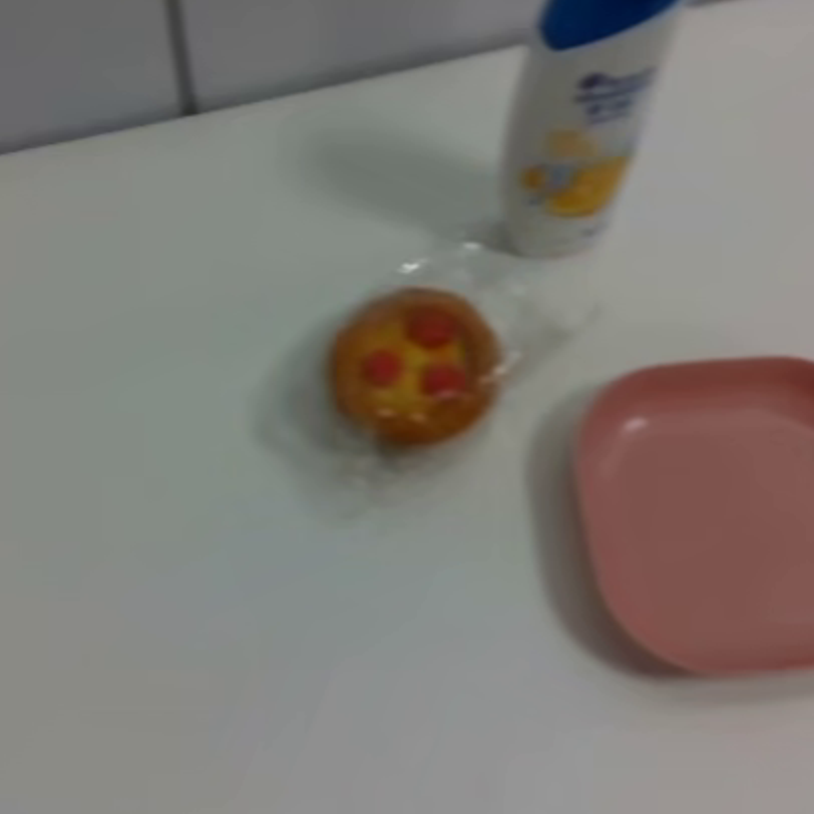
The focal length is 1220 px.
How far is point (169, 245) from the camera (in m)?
0.578
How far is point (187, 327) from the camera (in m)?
0.551
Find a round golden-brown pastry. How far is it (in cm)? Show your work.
Pixel: (414, 359)
Edge pixels: (329, 367), (496, 367)
Size in pixels = 496 - 329 = 167 px
Physical size ≈ 7.0 cm
Depth = focal length · physical size / size in pixels = 1220 · 7.0 / 167 = 51.1 cm
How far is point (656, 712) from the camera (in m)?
0.454
